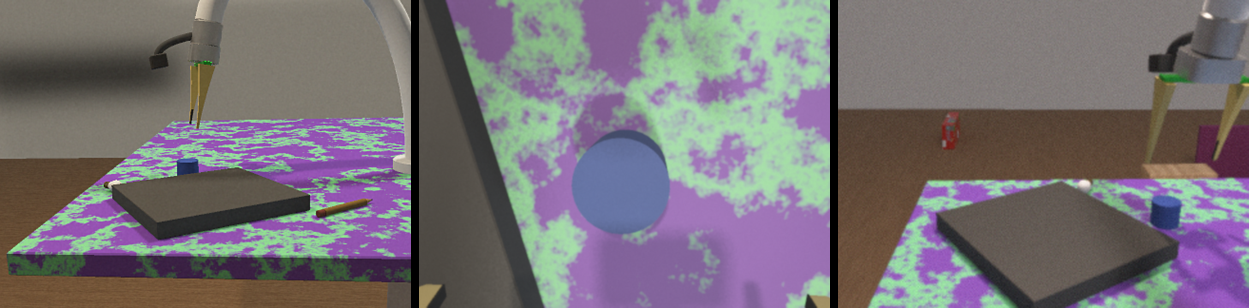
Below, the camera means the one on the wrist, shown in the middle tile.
Question: Give me the depth of the cylinder at (x=622, y=182). Give it in metres.
Answer: Approx. 0.167 meters.

Question: How much distance separates the camera from the spot at pixel (x=494, y=28)? Give it in metres.
Answer: Approx. 0.194 meters.

Question: Quick one: depth of the spot at pixel (x=748, y=278)? Give it in metres.
Answer: Approx. 0.205 meters.

Question: Which one is less deep in the scene, the spot at pixel (x=607, y=227) or the spot at pixel (x=562, y=158)?
Answer: The spot at pixel (x=607, y=227).

Question: I need to know if the spot at pixel (x=676, y=88) is closer than 0.46 meters to the camera.
Answer: Yes.

Question: So is the spot at pixel (x=663, y=207) further from the camera than 0.12 meters, would you say?
Answer: Yes.

Question: Need depth of the spot at pixel (x=785, y=256) from the camera. Give it in metres.
Answer: Approx. 0.202 meters.

